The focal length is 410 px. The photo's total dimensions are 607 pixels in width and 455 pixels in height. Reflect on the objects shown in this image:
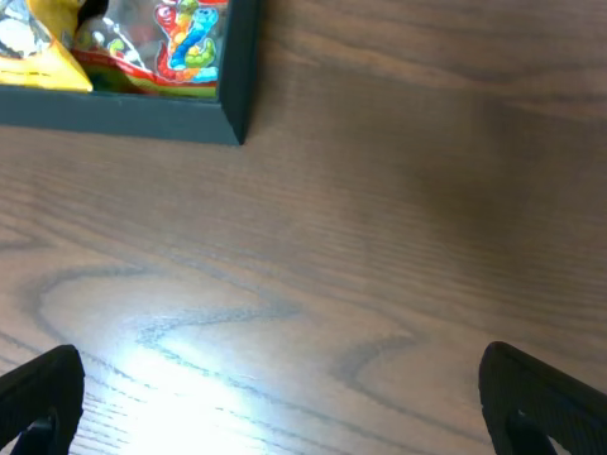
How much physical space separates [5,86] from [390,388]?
30.4 cm

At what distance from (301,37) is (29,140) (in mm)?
224

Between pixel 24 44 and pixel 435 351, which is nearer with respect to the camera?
pixel 24 44

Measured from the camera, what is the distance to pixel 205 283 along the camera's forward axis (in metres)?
0.289

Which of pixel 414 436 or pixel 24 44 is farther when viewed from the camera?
pixel 414 436

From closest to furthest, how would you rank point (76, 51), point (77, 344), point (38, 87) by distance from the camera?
1. point (38, 87)
2. point (76, 51)
3. point (77, 344)

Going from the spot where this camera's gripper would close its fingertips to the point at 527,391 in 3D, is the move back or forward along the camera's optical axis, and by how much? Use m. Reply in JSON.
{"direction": "back", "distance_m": 0.017}

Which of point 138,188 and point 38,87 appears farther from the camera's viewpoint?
point 138,188

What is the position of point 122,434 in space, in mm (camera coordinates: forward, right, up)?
(277, -127, -145)

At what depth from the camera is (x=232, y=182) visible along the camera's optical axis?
0.977ft

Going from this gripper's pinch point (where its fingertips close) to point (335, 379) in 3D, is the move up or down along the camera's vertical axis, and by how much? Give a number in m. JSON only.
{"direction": "down", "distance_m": 0.070}

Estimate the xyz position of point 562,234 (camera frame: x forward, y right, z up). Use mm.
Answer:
(294, 178, -5)

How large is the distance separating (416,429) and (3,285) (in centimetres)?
31.2

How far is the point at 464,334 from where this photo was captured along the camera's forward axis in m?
0.286

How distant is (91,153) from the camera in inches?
11.80

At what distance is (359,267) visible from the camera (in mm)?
291

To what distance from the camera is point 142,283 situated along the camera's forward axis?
28.9cm

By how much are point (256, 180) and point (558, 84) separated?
9.05 inches

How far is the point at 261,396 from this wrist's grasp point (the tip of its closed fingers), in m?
0.204

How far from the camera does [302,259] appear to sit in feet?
0.957

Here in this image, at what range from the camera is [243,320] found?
28.6cm

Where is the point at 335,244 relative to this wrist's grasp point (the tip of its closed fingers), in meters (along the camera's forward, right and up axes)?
(0.198, 0.029, 0.022)

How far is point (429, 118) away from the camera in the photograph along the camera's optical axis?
30.4 cm

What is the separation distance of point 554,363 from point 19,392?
311 millimetres

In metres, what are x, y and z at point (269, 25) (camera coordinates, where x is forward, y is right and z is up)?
(0.312, -0.026, 0.155)

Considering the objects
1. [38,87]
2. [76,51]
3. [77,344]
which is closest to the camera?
[38,87]

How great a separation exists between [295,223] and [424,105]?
12.8 cm
